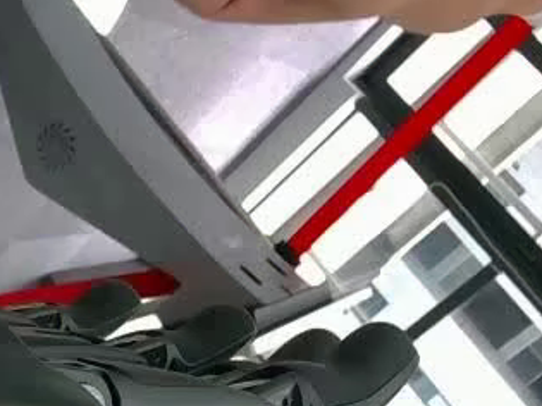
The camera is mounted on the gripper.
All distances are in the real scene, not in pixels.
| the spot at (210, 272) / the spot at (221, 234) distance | 12 cm |
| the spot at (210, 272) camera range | 121 cm |
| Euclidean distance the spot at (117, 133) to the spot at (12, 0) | 34 cm |
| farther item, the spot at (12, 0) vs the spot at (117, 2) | the spot at (117, 2) |
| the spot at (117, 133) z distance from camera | 132 cm |
